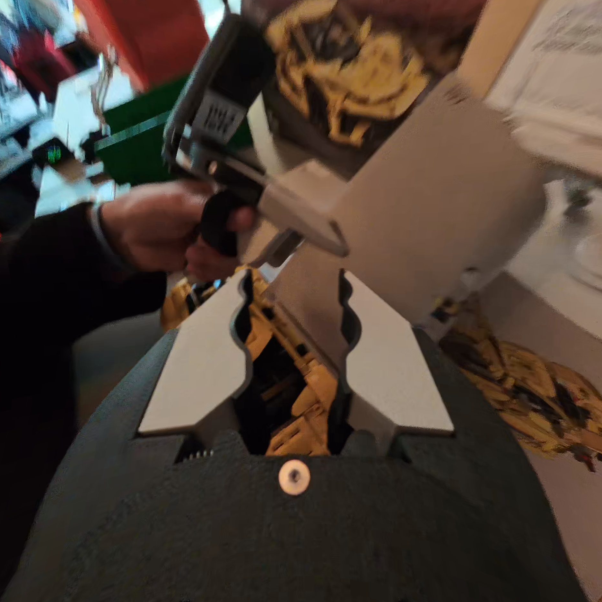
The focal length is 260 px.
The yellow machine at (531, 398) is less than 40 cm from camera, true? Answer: yes
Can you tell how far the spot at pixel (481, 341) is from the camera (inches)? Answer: 9.3
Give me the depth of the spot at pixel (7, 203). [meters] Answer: 0.788
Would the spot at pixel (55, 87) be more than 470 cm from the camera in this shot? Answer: no
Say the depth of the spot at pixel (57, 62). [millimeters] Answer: 2060
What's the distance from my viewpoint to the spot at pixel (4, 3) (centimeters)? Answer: 241.6
